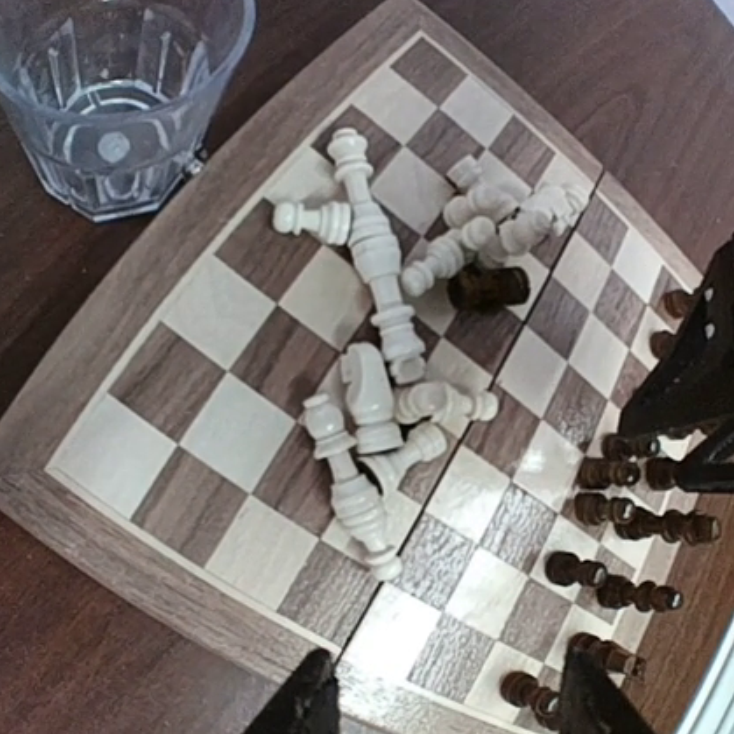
1. Check: the board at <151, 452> lies to the left of the end effector?
yes
2. how far is the dark pawn at <477, 289> in front of gripper along the direction its pointing
Use cm. A rough figure will do. Tell me briefly.
16 cm ahead.
3. How far away along the pointing direction is the board from the gripper fingertips? Use cm. A rough figure will do. Answer in a sentence.
I'd say 9 cm.
4. what's the side-to-side gap from the fingers to the dark pawn at <477, 289>
Use cm. A rough figure will do. Tell me briefly.
Best guess: 1 cm to the right.
5. For the gripper to line up with the dark pawn at <477, 289>, what vertical move in the gripper's frame is needed? Use cm. A rough figure will do. Tell me briefly.
2 cm up in the tool frame.
